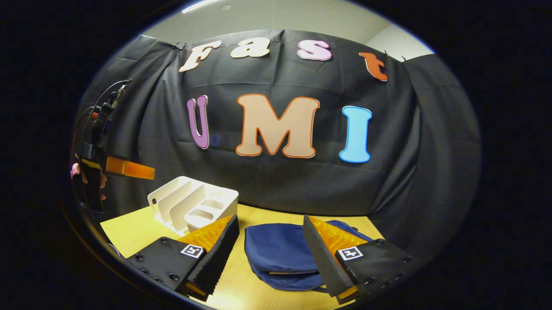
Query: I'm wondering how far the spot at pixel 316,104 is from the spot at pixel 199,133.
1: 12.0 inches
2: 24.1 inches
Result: 2
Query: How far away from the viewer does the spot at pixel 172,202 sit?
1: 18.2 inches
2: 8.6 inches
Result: 1
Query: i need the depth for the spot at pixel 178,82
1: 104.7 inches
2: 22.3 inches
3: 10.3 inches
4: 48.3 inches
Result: 2
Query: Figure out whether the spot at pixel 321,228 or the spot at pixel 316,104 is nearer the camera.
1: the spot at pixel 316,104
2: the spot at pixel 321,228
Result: 2
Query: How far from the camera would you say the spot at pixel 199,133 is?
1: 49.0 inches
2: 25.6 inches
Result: 2
